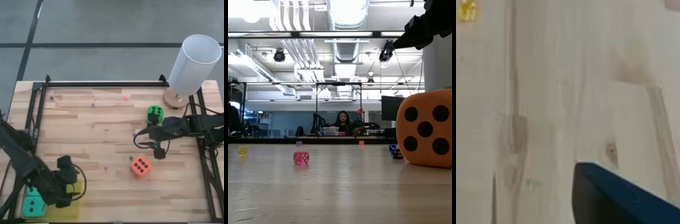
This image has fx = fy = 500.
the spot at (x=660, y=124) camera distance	395 millimetres
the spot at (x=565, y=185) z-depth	337 millimetres
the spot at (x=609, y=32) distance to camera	441 millimetres
